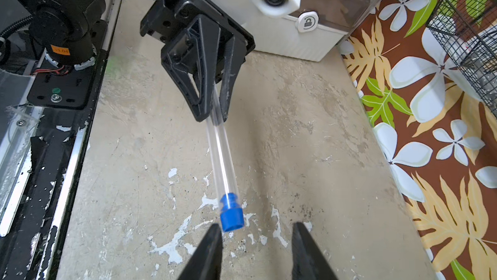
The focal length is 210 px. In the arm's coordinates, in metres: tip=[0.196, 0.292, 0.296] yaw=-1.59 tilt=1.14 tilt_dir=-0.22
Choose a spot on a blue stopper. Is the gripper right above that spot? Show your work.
Blue stopper: pixel (231, 211)
Going straight down, the gripper lands at: (174, 266)
Error right in the image ~ 0.000 m
Error up in the image ~ 0.017 m
Image right, in the arm's axes = (cos(yaw), sin(yaw)) = (cos(-1.59), sin(-1.59)) = (-0.019, -1.000)
Image up, in the arm's axes = (-sin(yaw), cos(yaw)) = (1.000, -0.019)
Move = error right * image right + error up * image up = 0.000 * (-0.019, -1.000) + 0.017 * (1.000, -0.019) = (0.017, 0.000) m
Target = tip + move = (0.196, 0.292) + (0.017, 0.000) = (0.213, 0.292) m
Length of the move = sqrt(0.017**2 + 0.000**2) = 0.017 m
Lined up (within 0.02 m)? 0.017 < 0.02, so yes
